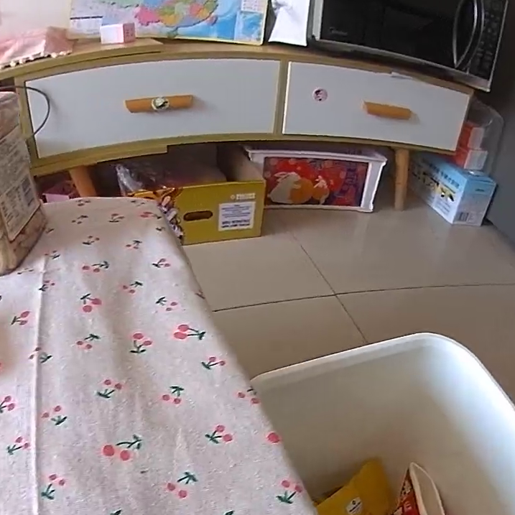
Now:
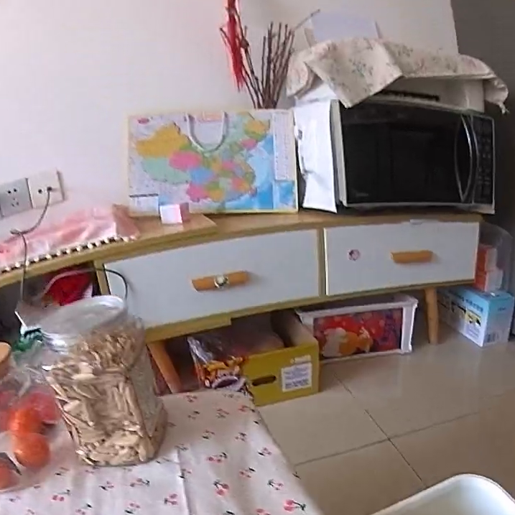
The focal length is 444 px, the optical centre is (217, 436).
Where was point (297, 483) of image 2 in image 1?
[199, 306]
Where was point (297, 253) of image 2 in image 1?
[253, 83]
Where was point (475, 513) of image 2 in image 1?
[439, 386]
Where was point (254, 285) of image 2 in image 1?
[198, 111]
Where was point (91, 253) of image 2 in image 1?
[12, 70]
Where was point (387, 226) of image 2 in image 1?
[363, 73]
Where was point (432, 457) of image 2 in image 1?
[383, 323]
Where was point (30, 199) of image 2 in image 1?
out of view
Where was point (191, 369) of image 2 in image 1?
hidden
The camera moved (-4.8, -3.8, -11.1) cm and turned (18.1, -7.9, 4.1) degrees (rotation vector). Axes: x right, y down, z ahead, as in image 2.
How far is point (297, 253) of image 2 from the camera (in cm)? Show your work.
In image 1: (253, 83)
Lens distortion: too large to triangulate
Depth ≈ 90.9 cm
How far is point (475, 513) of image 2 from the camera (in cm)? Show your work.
In image 1: (439, 386)
Lens distortion: too large to triangulate
Depth ≈ 43.2 cm
